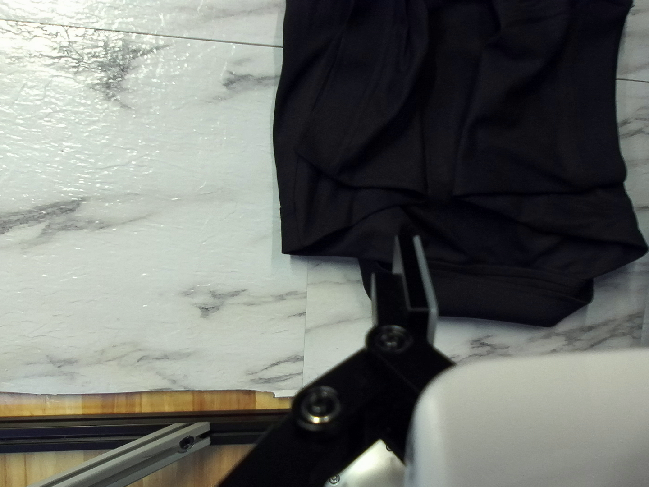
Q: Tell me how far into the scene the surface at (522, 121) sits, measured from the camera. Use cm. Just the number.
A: 36.8
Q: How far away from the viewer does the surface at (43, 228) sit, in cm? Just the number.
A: 36.3
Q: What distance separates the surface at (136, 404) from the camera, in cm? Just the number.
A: 39.0
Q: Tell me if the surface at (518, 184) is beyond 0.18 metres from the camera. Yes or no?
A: yes
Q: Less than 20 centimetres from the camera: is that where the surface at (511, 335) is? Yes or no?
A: no
